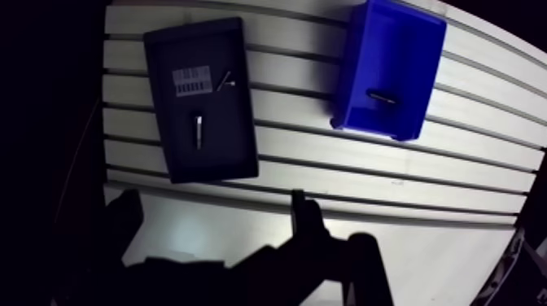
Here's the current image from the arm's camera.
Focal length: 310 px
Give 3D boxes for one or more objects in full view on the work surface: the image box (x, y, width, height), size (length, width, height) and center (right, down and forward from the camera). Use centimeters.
1. black tray: [144, 18, 114, 165], [20.9, 12.7, 3.4], [-9.3, -6.2, 39.5] cm

